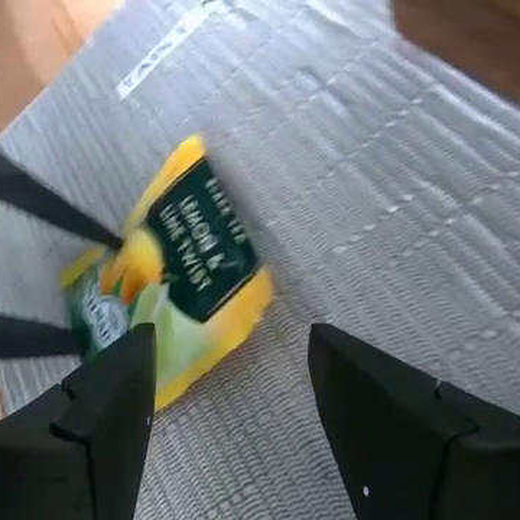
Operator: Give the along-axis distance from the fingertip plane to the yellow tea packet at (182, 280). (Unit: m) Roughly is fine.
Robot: About 0.03 m
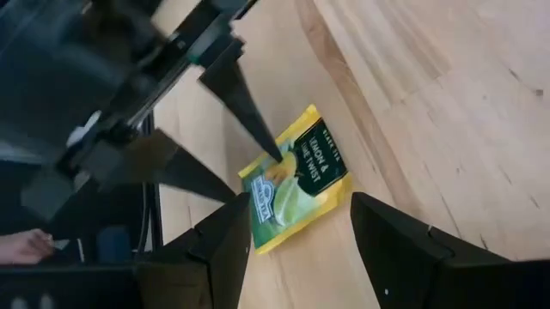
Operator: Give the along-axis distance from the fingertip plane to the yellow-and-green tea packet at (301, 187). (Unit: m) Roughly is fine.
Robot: About 0.05 m
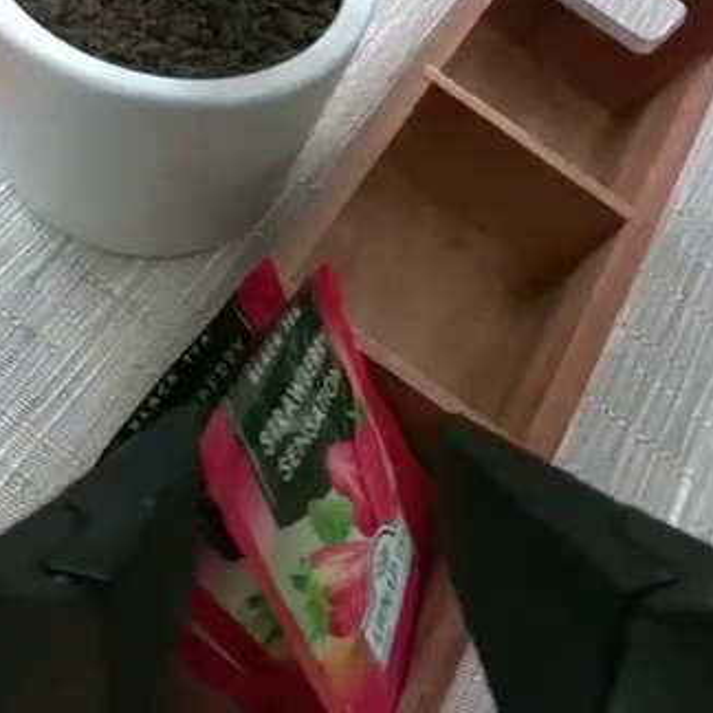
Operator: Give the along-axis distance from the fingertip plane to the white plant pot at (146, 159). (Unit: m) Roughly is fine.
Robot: About 0.06 m
